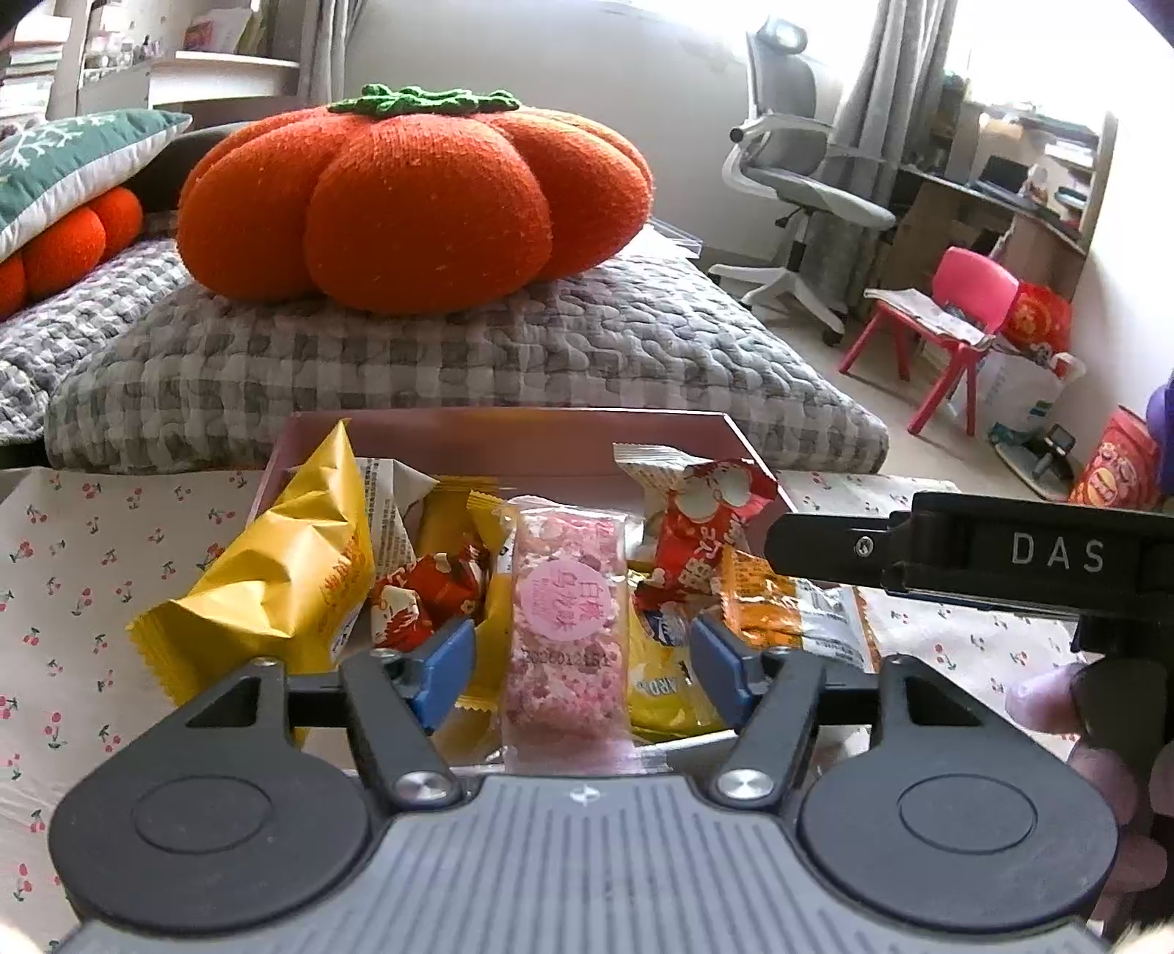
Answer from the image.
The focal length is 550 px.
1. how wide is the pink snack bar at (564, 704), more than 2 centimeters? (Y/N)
Y
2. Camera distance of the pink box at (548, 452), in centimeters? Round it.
about 31 centimeters
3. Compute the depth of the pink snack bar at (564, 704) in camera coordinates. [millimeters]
about 147 millimeters
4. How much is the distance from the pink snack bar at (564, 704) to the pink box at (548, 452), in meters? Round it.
about 0.18 meters
